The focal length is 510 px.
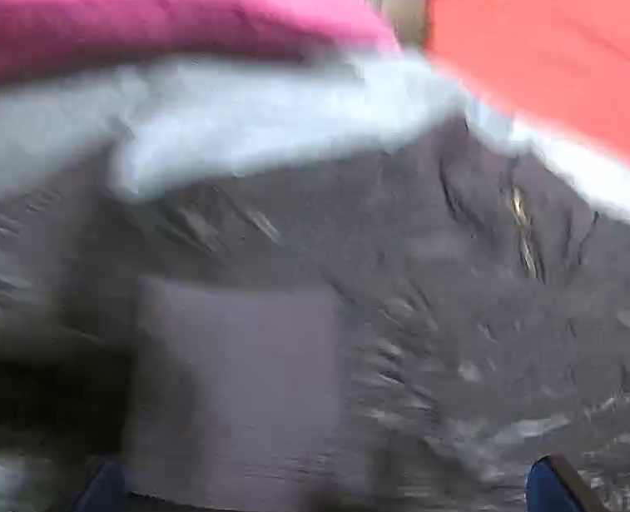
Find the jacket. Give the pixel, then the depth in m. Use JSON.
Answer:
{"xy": [575, 370], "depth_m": 0.252}

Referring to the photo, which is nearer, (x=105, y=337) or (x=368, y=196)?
(x=105, y=337)

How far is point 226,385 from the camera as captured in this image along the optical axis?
22.2 centimetres

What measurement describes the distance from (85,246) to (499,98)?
0.49 m

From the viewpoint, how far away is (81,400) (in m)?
0.20

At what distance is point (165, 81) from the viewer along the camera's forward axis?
1.156 feet

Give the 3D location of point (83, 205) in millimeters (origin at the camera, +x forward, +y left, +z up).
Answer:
(302, 147, 35)

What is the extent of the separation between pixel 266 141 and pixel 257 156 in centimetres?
1.5

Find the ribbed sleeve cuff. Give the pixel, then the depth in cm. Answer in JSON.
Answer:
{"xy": [240, 395], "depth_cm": 21.9}

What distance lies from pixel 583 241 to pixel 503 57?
0.33 meters

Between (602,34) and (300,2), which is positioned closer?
(300,2)

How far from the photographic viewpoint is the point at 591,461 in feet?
0.68

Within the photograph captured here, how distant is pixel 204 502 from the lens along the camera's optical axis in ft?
0.58

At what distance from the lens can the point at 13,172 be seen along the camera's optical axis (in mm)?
329

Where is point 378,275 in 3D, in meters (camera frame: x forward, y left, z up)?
(0.290, -0.036, -0.011)

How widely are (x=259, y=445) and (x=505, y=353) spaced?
0.14 meters

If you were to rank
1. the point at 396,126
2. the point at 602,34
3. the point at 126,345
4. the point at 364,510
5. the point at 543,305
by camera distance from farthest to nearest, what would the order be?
the point at 602,34 > the point at 396,126 > the point at 543,305 > the point at 126,345 > the point at 364,510

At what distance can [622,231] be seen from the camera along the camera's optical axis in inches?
14.43

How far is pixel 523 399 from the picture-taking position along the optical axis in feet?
0.77
